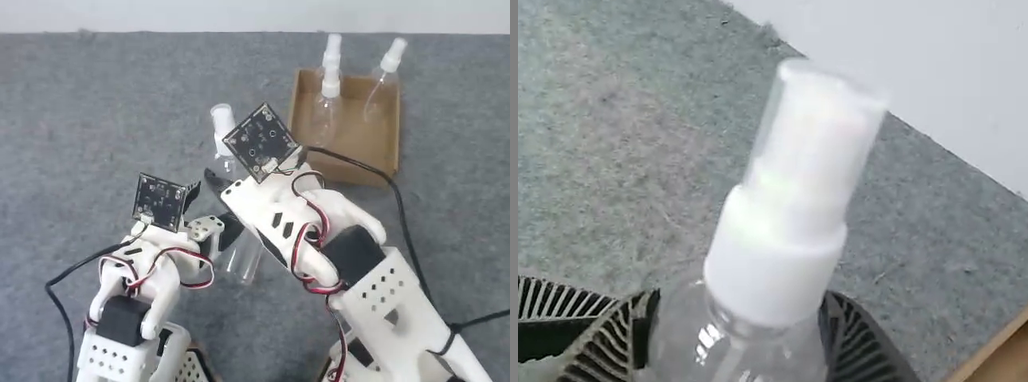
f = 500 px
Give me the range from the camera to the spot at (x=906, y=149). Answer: 442 mm.
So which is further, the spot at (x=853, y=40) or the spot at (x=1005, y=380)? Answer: The spot at (x=853, y=40).
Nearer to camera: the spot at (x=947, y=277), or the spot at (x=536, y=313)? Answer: The spot at (x=536, y=313).
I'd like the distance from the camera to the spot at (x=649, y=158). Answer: 389 mm.
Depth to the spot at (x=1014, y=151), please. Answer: 412 mm.
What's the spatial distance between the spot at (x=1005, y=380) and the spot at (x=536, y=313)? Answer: 301 mm.
